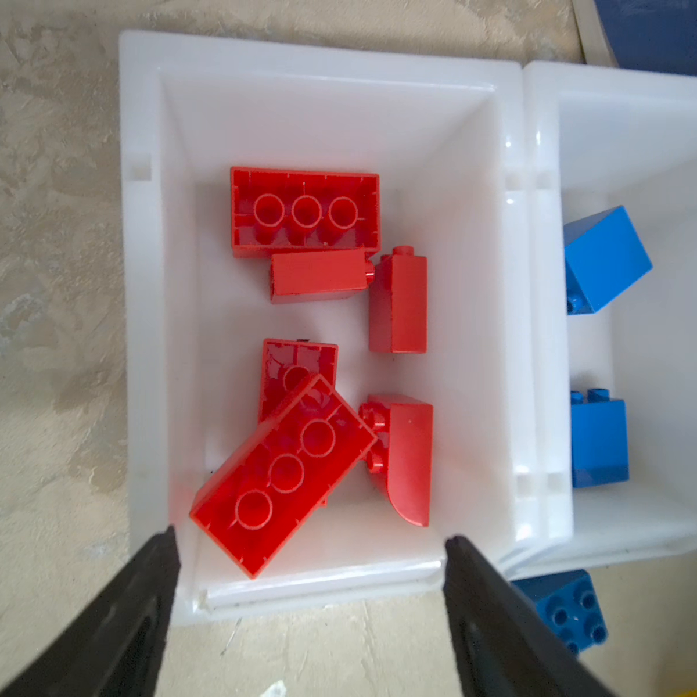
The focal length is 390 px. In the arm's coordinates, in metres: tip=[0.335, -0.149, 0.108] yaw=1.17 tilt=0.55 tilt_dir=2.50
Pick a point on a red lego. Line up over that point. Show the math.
Red lego: pixel (306, 446)
Where the gripper would land: (290, 499)
Offset right in the image ≈ 0.006 m
Offset up in the image ≈ 0.018 m
Image right, in the arm's axes = (cos(yaw), sin(yaw)) = (cos(1.17), sin(1.17)) = (0.390, 0.921)
Image up, in the arm's axes = (-sin(yaw), cos(yaw)) = (-0.921, 0.390)
Move = offset right * image right + offset up * image up = 0.006 * (0.390, 0.921) + 0.018 * (-0.921, 0.390) = (-0.014, 0.013) m
Goal = tip + move = (0.335, -0.149) + (-0.014, 0.013) = (0.321, -0.136) m
Distance to move = sqrt((-0.014)^2 + 0.013^2) = 0.019 m
Lined up already (within 0.02 m)? 0.019 < 0.02, so yes
